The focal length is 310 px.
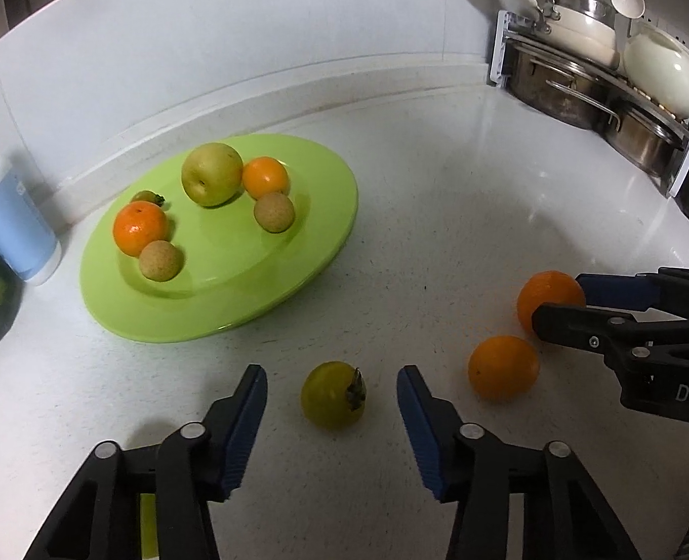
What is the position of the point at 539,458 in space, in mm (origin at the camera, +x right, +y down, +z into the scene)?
(54, 48, 62)

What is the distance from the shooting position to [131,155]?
0.832 ft

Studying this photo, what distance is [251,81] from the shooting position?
0.293 meters

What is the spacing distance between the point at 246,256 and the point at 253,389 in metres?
0.115

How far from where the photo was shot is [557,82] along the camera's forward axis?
0.335 meters

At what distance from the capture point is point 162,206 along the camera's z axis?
0.233m

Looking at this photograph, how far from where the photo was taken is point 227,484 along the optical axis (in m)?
0.060

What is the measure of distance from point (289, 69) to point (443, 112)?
203 mm

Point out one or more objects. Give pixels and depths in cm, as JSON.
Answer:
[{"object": "green plate", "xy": [315, 258], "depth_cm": 17.1}, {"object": "worktop", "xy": [462, 192], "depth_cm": 23.8}, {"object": "green persimmon", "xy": [333, 395], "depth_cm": 11.6}]

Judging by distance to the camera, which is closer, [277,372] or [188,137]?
[277,372]

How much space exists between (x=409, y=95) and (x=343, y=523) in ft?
1.584

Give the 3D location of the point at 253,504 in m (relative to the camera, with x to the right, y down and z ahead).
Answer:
(-0.039, 0.099, 0.107)

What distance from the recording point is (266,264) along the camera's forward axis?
0.594ft

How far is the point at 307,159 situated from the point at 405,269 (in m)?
0.127

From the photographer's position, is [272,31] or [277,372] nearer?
[277,372]

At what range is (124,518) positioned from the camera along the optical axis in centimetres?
4.1

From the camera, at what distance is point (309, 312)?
0.558 ft
